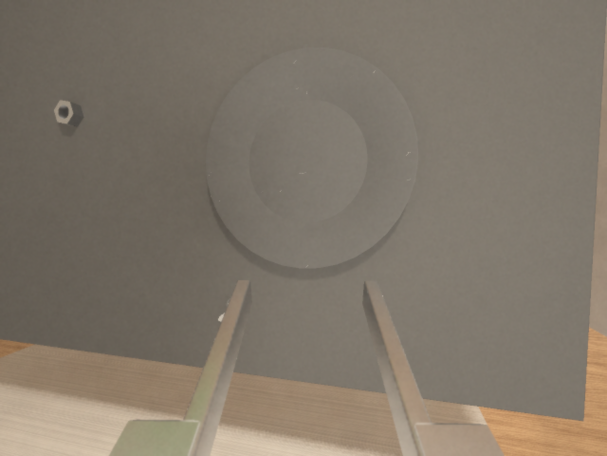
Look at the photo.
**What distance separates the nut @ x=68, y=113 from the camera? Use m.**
The camera is 0.474 metres from the nut @ x=68, y=113.

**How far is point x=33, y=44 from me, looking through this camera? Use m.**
0.485 metres from the camera.

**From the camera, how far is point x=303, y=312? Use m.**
Somewhere near 0.402 metres.

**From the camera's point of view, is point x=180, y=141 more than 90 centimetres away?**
nope

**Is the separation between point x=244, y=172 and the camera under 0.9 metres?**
yep

